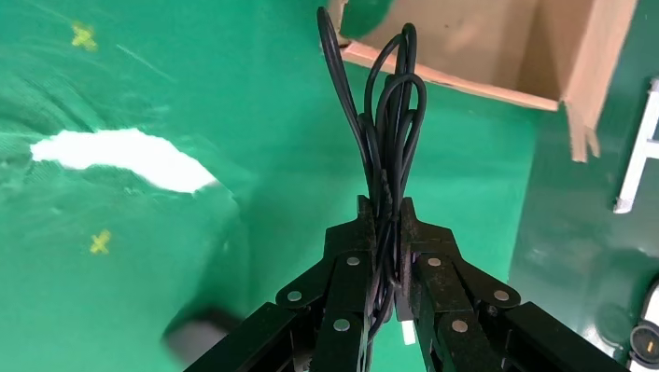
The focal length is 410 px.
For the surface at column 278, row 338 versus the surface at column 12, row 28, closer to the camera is the surface at column 278, row 338.
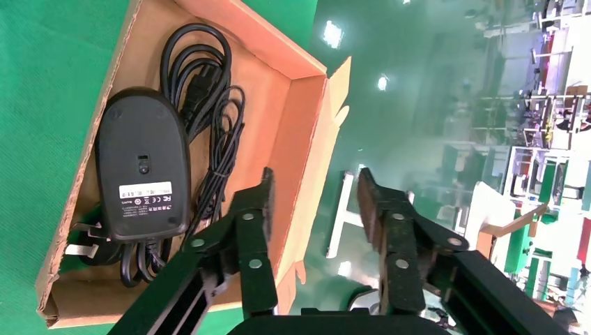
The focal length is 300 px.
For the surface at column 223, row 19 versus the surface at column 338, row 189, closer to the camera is the surface at column 223, row 19.
